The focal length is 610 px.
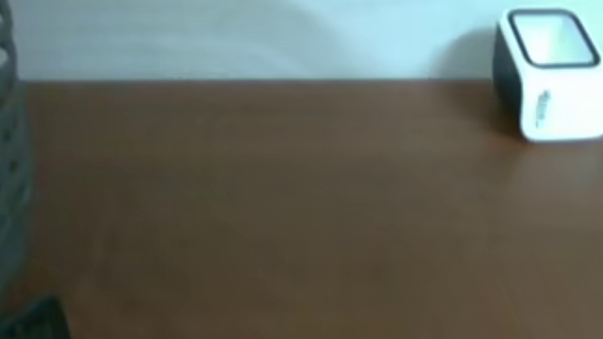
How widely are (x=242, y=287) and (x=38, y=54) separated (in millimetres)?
397

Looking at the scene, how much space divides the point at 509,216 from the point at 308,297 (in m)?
0.163

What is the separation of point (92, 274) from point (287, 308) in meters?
0.128

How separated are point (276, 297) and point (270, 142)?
0.590 feet

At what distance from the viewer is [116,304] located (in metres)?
0.385

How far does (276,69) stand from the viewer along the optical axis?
2.135 feet

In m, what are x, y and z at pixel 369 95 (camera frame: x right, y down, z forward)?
(0.069, -0.074, 0.601)

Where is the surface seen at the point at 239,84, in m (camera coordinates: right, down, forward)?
(-0.063, -0.088, 0.626)

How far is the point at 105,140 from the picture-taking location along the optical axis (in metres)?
0.541

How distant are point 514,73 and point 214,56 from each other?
30.9cm

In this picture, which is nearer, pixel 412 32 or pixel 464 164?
pixel 464 164

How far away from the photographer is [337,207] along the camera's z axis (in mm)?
454

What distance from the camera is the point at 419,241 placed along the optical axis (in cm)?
42.1

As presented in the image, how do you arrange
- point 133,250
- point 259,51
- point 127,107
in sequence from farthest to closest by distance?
1. point 259,51
2. point 127,107
3. point 133,250

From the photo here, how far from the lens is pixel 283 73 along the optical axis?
65.3cm

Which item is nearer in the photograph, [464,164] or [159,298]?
[159,298]

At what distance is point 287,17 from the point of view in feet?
2.025

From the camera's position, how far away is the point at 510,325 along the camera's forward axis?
35.5cm

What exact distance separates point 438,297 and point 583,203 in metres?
0.156

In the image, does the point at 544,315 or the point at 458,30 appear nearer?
the point at 544,315

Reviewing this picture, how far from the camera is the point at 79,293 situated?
0.394 metres

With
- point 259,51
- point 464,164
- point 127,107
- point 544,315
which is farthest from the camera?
point 259,51

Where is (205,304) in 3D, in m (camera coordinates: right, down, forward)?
(-0.056, 0.080, 0.382)
